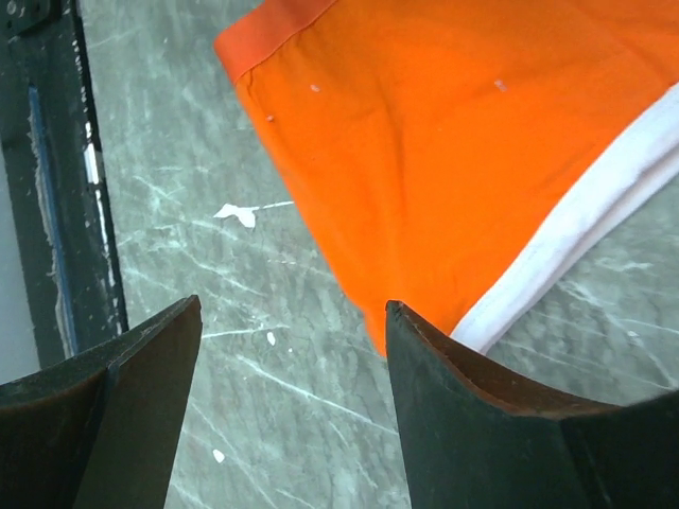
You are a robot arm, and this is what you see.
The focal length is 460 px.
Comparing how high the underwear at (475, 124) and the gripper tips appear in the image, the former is higher.
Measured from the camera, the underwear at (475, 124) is 0.21m away.
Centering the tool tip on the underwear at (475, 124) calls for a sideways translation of 0.08m right.
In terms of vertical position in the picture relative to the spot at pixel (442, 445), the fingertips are further up.
